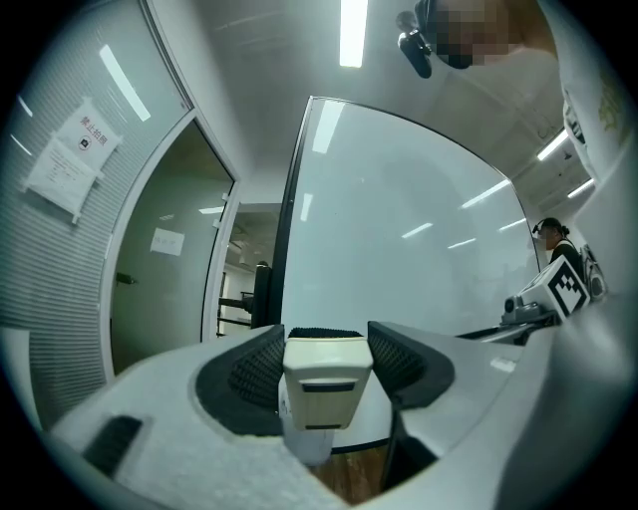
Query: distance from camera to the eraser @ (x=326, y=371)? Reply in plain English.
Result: The eraser @ (x=326, y=371) sits 6.3 centimeters from the camera.
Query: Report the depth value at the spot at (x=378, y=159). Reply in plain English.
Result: Looking through the camera, the spot at (x=378, y=159) is about 29.7 centimeters away.
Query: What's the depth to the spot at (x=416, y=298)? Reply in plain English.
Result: The distance between the lens and the spot at (x=416, y=298) is 22.8 centimeters.
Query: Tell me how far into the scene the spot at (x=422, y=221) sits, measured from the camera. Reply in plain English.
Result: The camera is separated from the spot at (x=422, y=221) by 26.7 centimeters.
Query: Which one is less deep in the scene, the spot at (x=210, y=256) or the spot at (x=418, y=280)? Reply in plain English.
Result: Between the spot at (x=210, y=256) and the spot at (x=418, y=280), the one more in the foreground is the spot at (x=418, y=280).
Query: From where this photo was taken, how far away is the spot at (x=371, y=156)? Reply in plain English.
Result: The scene depth at the spot at (x=371, y=156) is 29.7 centimeters.
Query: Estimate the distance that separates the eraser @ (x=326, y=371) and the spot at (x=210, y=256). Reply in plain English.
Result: The distance separating the eraser @ (x=326, y=371) and the spot at (x=210, y=256) is roughly 171.1 centimeters.
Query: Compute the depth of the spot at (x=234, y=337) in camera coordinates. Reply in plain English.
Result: The scene depth at the spot at (x=234, y=337) is 6.3 centimeters.
